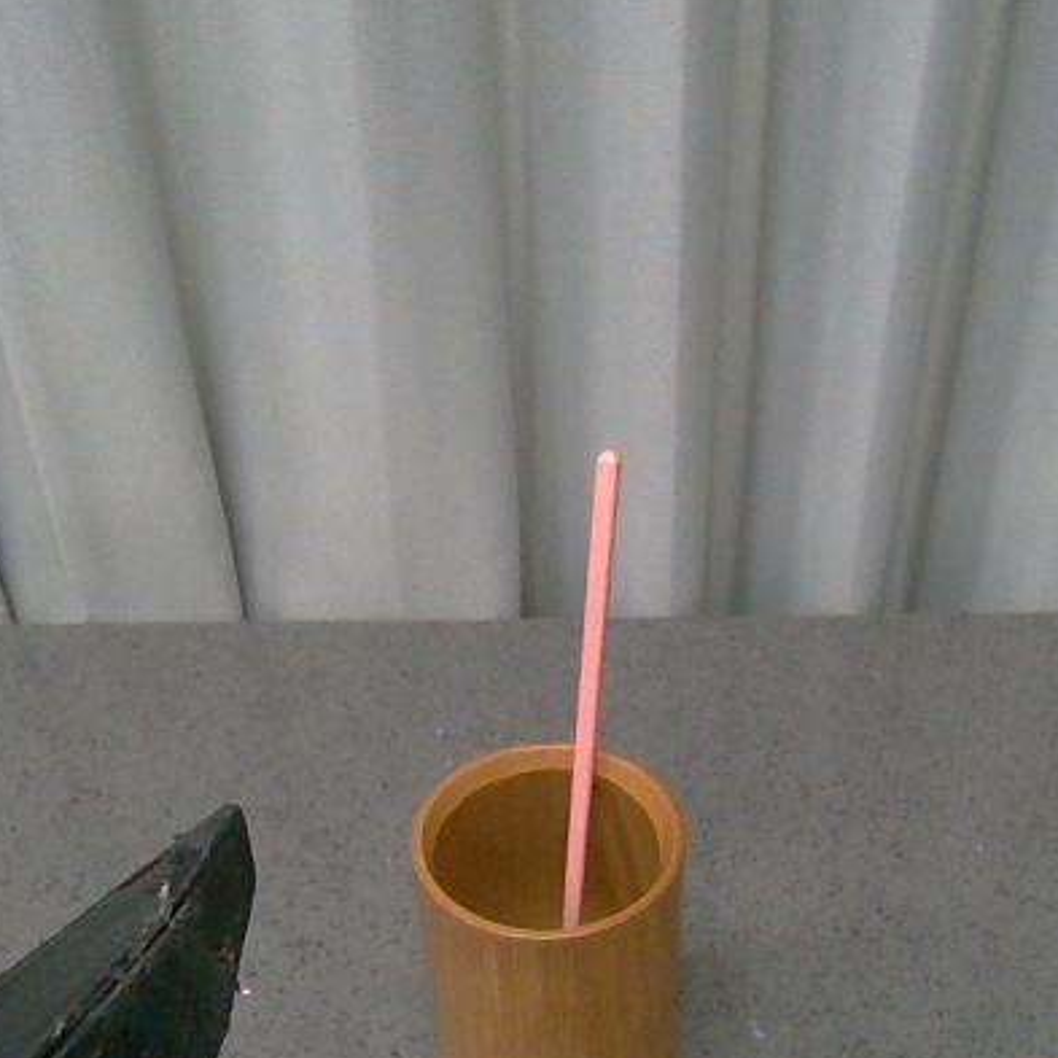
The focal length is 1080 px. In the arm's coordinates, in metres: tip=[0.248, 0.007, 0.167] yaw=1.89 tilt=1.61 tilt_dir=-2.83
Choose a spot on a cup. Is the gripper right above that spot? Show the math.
Cup: pixel (558, 1024)
Going straight down, the gripper lands: below the image
Error right in the image ≈ -0.021 m
Error up in the image ≈ 0.130 m
Image right, in the arm's axes = (cos(yaw), sin(yaw)) = (cos(1.89), sin(1.89)) = (-0.314, 0.949)
Image up, in the arm's axes = (-sin(yaw), cos(yaw)) = (-0.949, -0.314)
Move = error right * image right + error up * image up = -0.021 * (-0.314, 0.949) + 0.130 * (-0.949, -0.314) = (-0.117, -0.061) m
Target = tip + move = (0.248, 0.007) + (-0.117, -0.061) = (0.131, -0.054) m
Distance to move = sqrt((-0.117)^2 + (-0.061)^2) = 0.132 m
Lined up (within 0.02 m)? 0.132 >= 0.02, so no
